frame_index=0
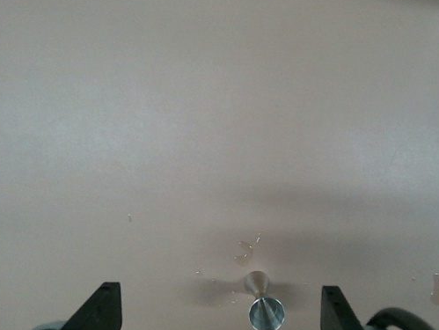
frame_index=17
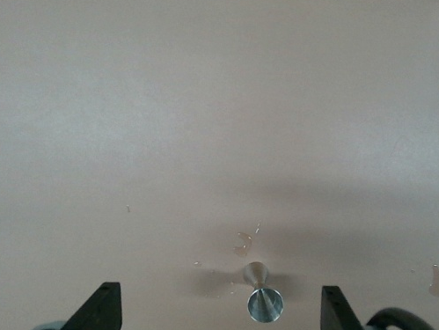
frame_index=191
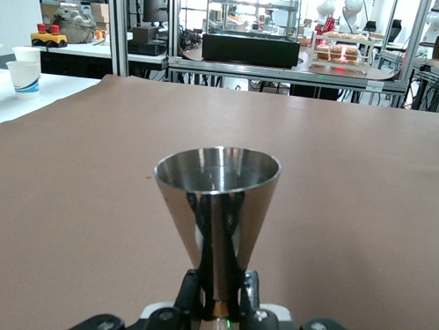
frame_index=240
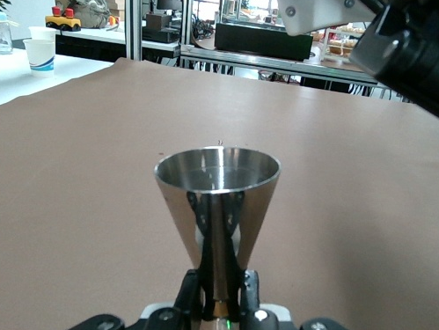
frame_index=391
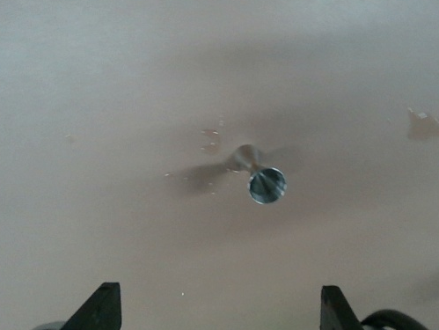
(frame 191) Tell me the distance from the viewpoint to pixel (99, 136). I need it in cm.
About 66.7cm.
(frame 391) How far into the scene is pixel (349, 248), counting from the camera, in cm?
About 61.9cm.
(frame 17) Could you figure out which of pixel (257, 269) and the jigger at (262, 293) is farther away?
Pixel (257, 269).
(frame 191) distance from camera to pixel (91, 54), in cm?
About 170.3cm.
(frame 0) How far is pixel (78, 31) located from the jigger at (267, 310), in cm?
About 50.7cm.
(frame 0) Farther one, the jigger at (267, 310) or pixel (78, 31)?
Pixel (78, 31).
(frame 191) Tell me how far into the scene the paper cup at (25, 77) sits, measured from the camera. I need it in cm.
About 90.2cm.
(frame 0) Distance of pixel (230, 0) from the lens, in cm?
About 55.4cm.
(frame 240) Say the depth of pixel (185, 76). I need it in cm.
About 106.3cm.
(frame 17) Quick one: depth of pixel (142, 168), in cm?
About 55.0cm.
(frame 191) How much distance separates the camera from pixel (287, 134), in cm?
About 75.1cm.
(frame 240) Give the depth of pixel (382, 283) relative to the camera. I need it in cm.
About 31.1cm.
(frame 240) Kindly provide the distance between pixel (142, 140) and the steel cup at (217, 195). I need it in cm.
About 48.2cm.
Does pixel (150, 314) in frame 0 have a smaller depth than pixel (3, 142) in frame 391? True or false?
False.
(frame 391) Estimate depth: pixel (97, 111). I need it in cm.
About 47.4cm.
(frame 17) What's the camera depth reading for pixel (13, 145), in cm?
About 54.8cm.
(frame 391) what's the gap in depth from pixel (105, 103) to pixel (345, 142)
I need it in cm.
About 7.6cm.
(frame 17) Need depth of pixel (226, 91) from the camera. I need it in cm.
About 54.8cm.
